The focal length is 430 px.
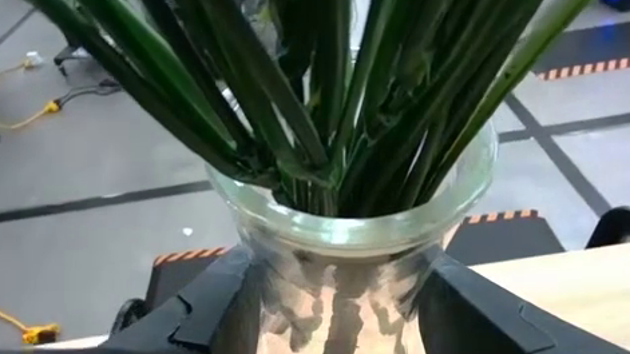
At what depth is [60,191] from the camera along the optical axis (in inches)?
80.75

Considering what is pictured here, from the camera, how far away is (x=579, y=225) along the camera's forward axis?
159.6 centimetres

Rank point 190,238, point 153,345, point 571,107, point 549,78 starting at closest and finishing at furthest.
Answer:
1. point 153,345
2. point 190,238
3. point 571,107
4. point 549,78

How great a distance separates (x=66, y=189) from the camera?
2056 millimetres

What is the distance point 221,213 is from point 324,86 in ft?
5.956

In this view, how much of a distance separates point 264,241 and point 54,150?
266.4 cm

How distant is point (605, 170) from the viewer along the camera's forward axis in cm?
178.7

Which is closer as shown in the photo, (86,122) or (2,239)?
(2,239)

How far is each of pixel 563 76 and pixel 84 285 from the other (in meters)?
2.502

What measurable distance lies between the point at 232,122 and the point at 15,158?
2766 mm

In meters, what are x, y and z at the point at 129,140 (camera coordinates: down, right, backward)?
(-0.195, -1.007, -2.319)

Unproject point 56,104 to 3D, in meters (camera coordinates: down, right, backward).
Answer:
(-0.457, -1.634, -2.694)

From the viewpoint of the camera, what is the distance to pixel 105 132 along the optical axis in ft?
7.922

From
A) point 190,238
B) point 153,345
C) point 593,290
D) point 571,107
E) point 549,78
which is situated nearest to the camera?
point 153,345

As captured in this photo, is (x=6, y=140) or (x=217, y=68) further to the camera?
(x=6, y=140)

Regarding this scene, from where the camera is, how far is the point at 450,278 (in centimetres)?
8.6

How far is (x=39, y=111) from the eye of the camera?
2658 mm

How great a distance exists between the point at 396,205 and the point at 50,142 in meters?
2.775

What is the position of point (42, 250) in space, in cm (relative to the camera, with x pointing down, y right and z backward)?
(30.7, -114.0, -175.6)

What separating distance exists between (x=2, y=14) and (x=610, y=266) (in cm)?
522.2

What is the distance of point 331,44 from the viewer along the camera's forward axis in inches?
2.43

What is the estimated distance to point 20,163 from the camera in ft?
7.428

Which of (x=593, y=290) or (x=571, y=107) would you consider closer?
(x=593, y=290)
